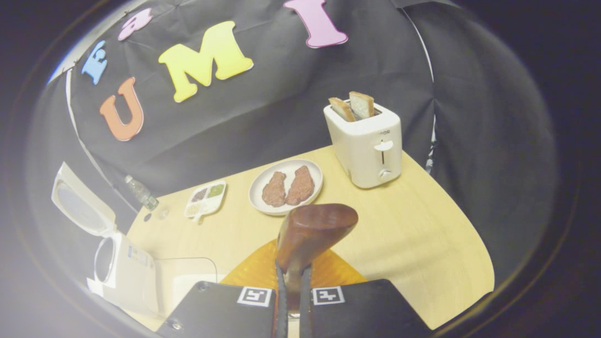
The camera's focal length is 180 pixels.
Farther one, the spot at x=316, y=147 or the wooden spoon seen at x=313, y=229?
spot at x=316, y=147

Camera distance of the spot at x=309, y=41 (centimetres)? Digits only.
49.6

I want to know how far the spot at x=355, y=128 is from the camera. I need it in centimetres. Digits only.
30.7

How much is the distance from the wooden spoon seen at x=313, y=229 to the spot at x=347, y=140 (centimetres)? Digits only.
28.4

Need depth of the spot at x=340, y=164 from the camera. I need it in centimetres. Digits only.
48.3

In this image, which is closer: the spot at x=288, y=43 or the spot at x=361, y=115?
spot at x=361, y=115

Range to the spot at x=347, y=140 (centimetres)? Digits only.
32.4

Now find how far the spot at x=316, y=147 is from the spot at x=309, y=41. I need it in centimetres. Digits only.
49.4

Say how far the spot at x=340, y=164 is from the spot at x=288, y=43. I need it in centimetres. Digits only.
52.6

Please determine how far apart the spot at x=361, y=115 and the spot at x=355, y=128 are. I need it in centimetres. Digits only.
10.4

